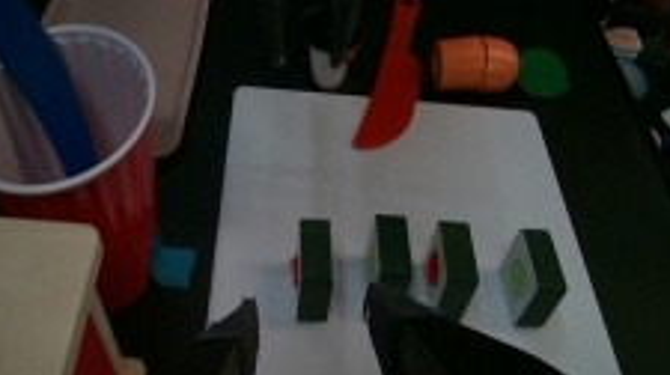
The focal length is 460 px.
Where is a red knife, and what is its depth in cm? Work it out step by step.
Location: (388, 111)
Edge pixels: (381, 68), (421, 80)
Span in pixels = sqrt((421 - 381)**2 + (80 - 68)**2) = 42 px
Actual span ~ 3.6 cm
Distance from the camera = focal length * actual span / span in pixels = 460 * 3.6 / 42 = 39.4 cm
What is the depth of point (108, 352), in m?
0.229
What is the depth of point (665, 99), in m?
0.641
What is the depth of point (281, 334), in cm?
28.6
